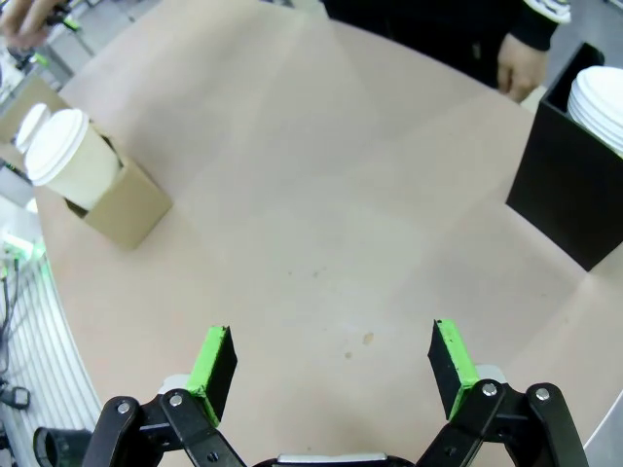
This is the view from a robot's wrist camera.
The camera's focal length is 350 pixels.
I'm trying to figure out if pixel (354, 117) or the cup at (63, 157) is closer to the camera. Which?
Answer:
cup at (63, 157)
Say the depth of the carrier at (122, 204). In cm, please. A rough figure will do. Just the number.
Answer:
36
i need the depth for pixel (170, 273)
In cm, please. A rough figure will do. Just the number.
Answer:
38
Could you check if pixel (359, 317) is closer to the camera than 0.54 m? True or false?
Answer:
True.
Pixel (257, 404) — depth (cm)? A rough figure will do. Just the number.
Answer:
30
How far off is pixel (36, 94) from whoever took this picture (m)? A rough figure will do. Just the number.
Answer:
0.28
